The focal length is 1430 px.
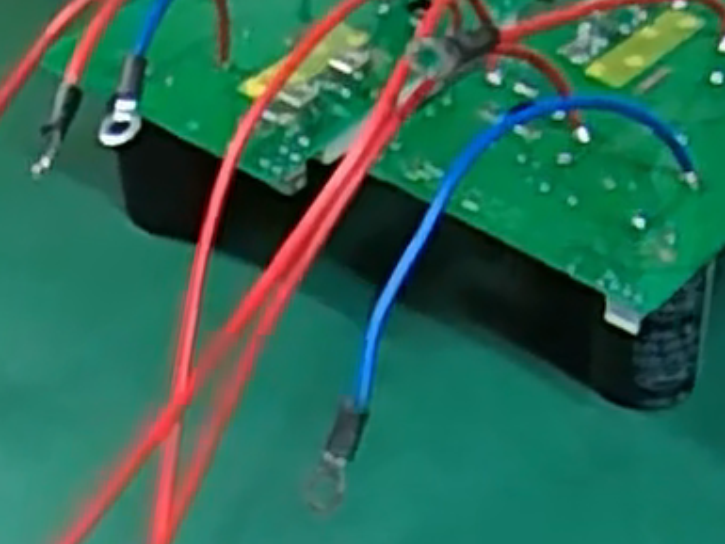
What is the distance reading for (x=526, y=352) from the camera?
1.436 ft

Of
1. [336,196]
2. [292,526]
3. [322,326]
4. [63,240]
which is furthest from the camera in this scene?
[63,240]

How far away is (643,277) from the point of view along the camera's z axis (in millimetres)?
384

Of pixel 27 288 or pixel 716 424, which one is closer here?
pixel 716 424

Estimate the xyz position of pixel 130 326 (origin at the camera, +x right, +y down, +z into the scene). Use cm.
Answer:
(-7.4, 1.7, 45.9)

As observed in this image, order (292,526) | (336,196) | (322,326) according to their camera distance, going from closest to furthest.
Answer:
(336,196) → (292,526) → (322,326)

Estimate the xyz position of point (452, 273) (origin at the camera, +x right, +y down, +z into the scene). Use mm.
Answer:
(30, 1, 477)

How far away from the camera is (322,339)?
446 mm

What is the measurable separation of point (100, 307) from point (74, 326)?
11 millimetres

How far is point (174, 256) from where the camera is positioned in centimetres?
48.8

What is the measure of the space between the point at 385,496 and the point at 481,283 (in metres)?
0.097

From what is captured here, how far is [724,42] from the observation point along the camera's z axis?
470 millimetres

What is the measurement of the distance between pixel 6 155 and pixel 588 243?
0.748 feet

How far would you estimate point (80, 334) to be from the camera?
0.457 meters

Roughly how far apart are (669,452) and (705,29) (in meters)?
0.151

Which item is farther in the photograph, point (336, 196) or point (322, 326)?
point (322, 326)

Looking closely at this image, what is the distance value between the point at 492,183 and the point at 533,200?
0.016 metres

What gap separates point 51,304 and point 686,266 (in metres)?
0.207

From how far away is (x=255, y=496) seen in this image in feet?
1.330

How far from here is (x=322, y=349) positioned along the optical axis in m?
0.443

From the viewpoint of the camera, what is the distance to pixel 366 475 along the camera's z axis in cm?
40.3

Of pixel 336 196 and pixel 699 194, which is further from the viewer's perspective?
pixel 699 194

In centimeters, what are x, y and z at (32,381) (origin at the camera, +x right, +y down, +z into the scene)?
(-10.1, 3.4, 44.1)
